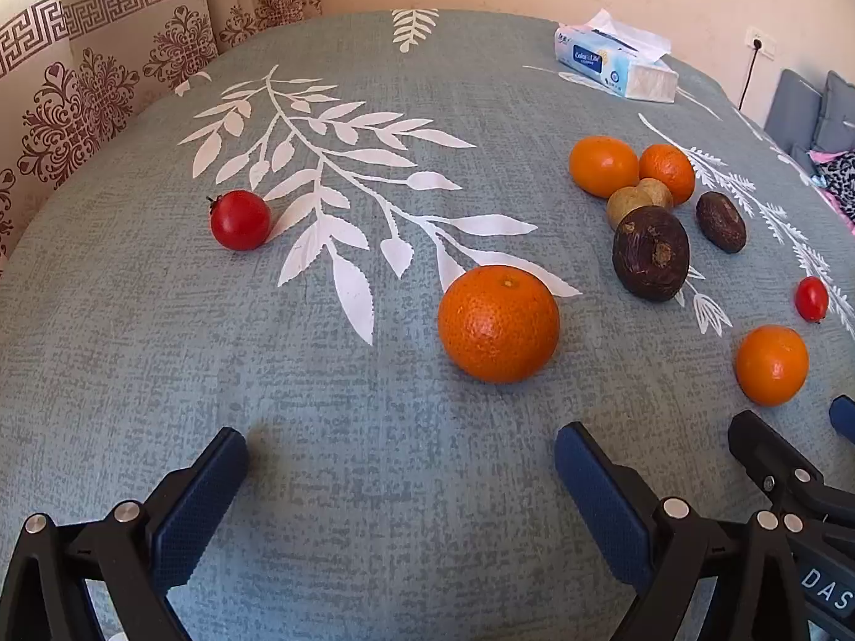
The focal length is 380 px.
1. Compare the depth of the red tomato at (238, 216) and the tissue box; which is closer to the camera?
red tomato
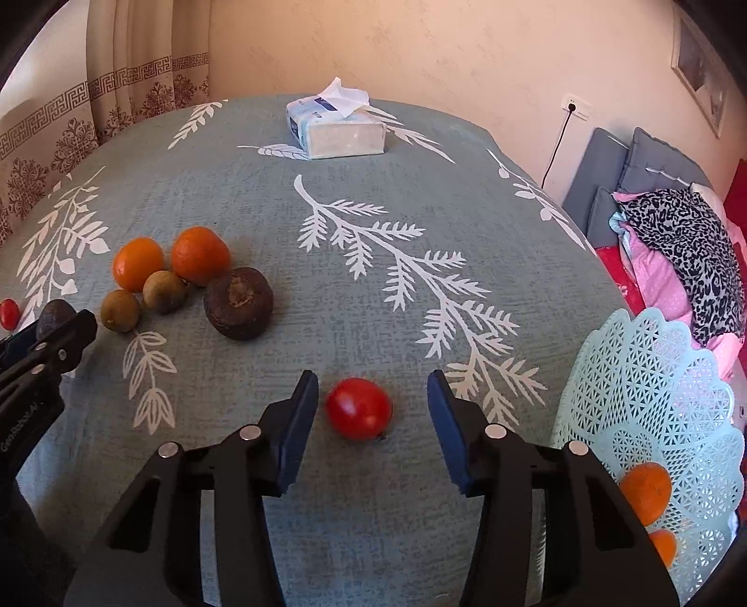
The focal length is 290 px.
2. Compare the depth of the tissue pack and the red tomato at (359, 409); which is closer to the camera?
red tomato
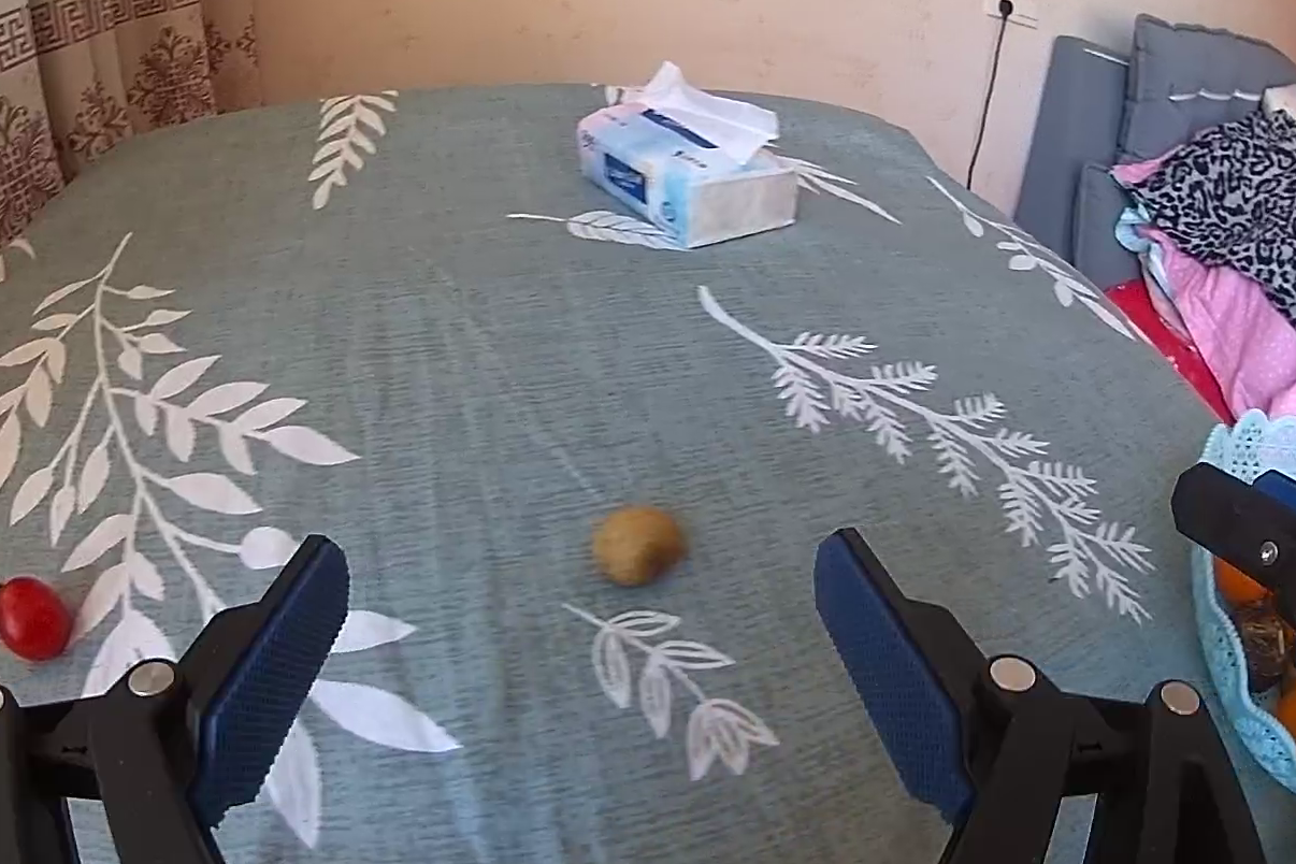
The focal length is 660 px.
3. Compare the depth of the tissue box and the red cherry tomato; which is closer to the camera?
red cherry tomato
